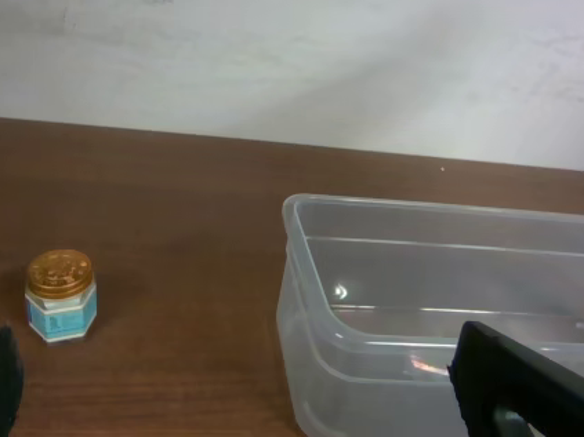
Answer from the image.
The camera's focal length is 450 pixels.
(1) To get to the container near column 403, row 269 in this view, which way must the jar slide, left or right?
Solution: right
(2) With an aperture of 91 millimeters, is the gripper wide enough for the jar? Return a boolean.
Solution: true
